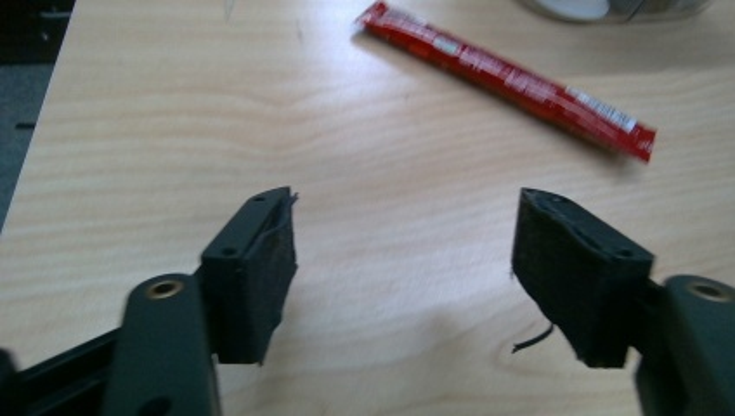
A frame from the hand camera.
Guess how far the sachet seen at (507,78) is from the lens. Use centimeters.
about 18.3 cm
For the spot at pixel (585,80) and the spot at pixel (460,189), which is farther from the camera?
the spot at pixel (585,80)
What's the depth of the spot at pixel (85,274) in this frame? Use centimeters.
about 11.9 cm
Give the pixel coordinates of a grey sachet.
grey sachet not visible
